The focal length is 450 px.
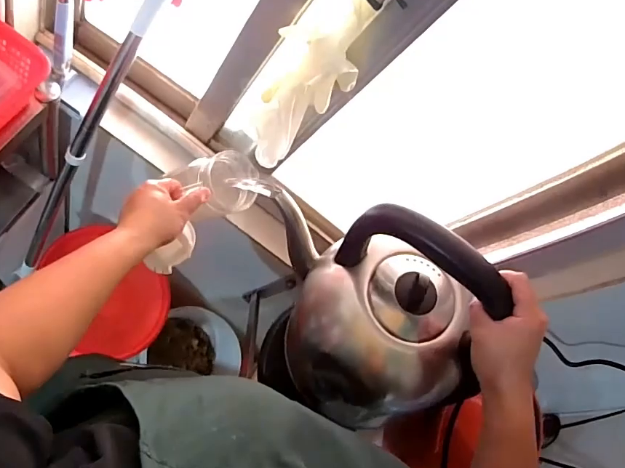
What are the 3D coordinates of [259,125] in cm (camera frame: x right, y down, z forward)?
(-6.4, -13.7, 54.9)

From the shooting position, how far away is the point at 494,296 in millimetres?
370

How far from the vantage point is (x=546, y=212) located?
0.495 m

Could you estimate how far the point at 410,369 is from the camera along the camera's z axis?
49.8 centimetres

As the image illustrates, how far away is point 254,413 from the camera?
253 millimetres

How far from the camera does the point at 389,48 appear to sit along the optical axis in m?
0.409

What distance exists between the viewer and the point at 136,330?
3.144ft

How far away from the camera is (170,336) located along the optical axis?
3.866 feet

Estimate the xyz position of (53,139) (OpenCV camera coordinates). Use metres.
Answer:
(-0.432, -0.165, 0.655)

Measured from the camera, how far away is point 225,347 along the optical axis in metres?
1.254

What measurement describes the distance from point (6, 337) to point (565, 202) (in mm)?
589

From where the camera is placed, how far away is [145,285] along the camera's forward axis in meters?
1.024

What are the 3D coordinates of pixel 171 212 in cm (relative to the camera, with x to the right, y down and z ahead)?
(-15.0, -2.3, 46.0)
